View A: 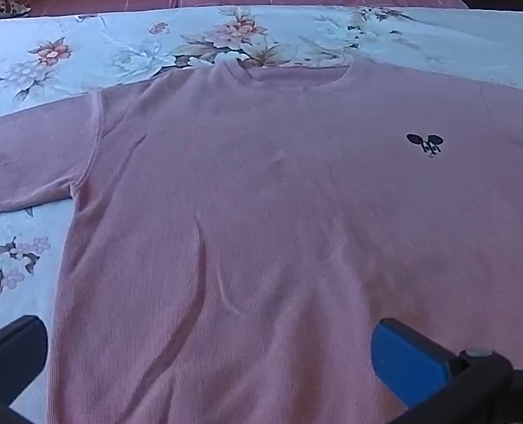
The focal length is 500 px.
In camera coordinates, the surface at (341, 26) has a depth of 76.6 centimeters.
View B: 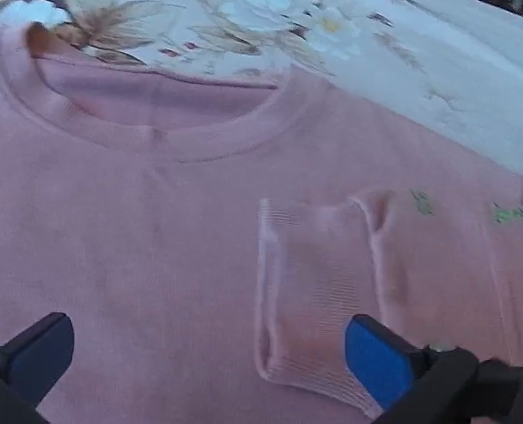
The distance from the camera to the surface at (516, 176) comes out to 33.1 centimeters.
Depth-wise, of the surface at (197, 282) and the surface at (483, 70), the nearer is the surface at (197, 282).
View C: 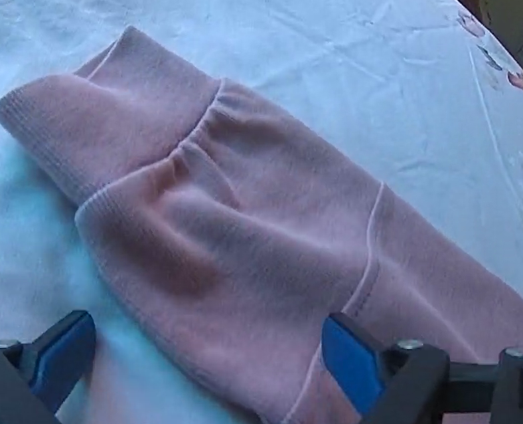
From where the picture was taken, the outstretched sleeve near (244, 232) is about 18.6 centimeters away.
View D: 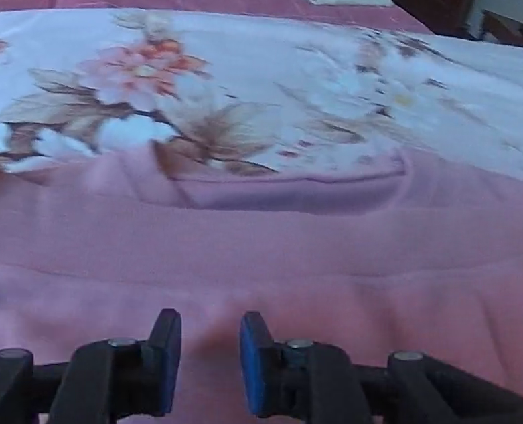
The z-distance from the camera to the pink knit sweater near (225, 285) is 21.0 centimeters.
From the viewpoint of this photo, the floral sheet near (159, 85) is 33.9 centimeters away.
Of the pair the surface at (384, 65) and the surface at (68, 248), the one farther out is the surface at (384, 65).
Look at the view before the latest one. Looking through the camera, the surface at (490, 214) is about 29.8 centimeters away.
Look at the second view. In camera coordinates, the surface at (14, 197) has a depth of 21.1 centimeters.
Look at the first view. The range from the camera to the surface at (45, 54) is 69.5 centimeters.
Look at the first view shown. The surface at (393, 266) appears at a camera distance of 42.5 centimeters.
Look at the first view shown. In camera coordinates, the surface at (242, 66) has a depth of 65.0 centimeters.
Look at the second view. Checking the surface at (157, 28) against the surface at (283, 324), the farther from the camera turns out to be the surface at (157, 28).
